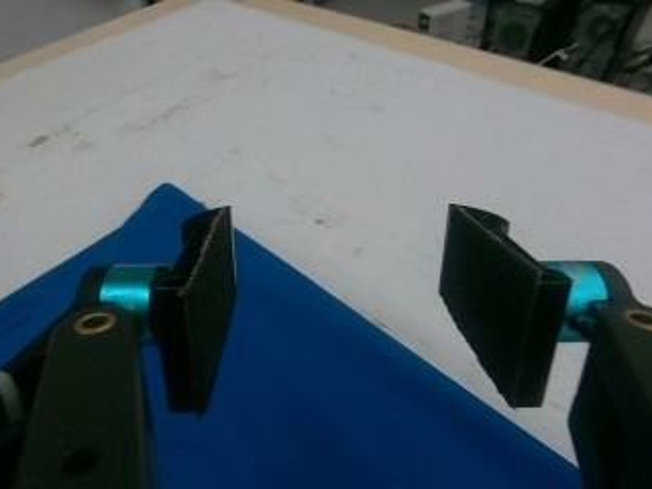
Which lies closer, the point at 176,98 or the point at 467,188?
the point at 467,188

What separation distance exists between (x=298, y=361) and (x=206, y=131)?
207mm

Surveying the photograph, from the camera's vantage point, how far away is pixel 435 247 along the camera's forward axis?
9.50 inches

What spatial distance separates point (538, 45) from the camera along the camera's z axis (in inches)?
54.58

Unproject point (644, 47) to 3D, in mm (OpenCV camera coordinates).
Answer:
(1085, -672, 1583)

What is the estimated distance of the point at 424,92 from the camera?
0.353m

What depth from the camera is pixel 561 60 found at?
1477mm

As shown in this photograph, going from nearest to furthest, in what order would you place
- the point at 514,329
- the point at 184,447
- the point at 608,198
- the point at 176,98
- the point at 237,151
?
the point at 514,329
the point at 184,447
the point at 608,198
the point at 237,151
the point at 176,98

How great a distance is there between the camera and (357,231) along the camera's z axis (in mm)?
252

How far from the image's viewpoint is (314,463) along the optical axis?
0.166m

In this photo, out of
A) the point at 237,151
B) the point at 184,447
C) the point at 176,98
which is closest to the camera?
the point at 184,447

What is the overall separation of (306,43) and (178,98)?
0.466 ft

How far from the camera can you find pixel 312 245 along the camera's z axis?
9.63 inches

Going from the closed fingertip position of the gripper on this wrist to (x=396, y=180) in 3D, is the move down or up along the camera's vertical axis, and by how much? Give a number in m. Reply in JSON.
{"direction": "up", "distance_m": 0.046}

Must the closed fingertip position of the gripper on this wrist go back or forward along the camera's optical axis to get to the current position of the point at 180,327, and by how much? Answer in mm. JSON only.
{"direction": "back", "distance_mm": 39}

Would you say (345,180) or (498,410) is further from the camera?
(345,180)

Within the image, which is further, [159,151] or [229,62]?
[229,62]

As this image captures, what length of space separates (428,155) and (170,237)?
0.565 feet

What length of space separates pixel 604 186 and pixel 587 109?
0.286 ft

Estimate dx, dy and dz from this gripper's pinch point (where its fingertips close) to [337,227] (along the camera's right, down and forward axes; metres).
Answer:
(0.005, -0.016, 0.141)

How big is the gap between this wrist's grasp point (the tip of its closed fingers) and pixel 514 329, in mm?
45

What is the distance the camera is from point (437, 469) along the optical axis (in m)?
0.162

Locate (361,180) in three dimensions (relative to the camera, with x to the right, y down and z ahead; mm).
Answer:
(22, -40, 281)

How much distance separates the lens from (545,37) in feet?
4.514

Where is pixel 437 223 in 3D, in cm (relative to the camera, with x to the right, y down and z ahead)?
(6.2, -1.2, 25.4)

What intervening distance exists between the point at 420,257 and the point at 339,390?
0.288 feet

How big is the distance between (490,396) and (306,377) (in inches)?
2.96
